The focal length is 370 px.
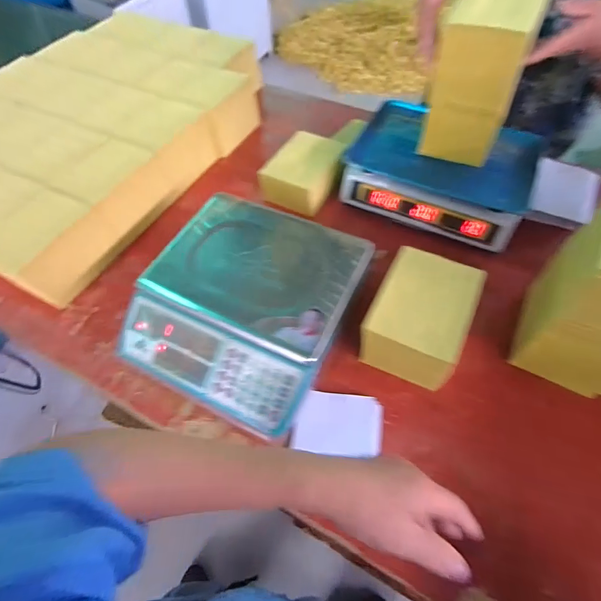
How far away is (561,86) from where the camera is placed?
30.90 inches

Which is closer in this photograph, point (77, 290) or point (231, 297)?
point (231, 297)

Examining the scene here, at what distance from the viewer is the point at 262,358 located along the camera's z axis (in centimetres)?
49.9

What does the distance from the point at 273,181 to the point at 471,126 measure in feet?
1.154

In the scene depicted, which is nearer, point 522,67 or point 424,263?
point 424,263

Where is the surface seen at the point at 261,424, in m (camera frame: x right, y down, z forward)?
(-0.052, 0.166, 0.491)

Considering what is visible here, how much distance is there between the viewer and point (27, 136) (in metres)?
0.727

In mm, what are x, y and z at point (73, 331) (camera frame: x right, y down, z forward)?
(-387, 52, 623)

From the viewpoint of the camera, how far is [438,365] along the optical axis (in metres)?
0.469

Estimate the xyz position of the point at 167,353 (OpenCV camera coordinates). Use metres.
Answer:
(-0.193, 0.077, 0.530)

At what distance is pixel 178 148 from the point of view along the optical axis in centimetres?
74.6

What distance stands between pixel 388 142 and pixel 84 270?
0.609 metres

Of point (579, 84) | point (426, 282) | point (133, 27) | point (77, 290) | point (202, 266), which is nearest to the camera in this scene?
point (426, 282)

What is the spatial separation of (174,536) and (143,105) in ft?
3.886

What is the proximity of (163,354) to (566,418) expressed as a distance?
0.574 metres

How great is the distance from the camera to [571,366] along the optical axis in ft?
1.734

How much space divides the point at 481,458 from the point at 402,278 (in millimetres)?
262

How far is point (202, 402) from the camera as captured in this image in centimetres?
52.1

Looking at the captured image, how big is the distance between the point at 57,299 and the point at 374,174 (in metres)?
0.608

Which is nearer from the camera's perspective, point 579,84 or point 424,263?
point 424,263

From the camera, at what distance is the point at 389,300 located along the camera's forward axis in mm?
495

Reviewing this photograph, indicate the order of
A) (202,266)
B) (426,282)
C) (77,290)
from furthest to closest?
(77,290), (202,266), (426,282)

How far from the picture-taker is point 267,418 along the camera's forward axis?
0.489 metres
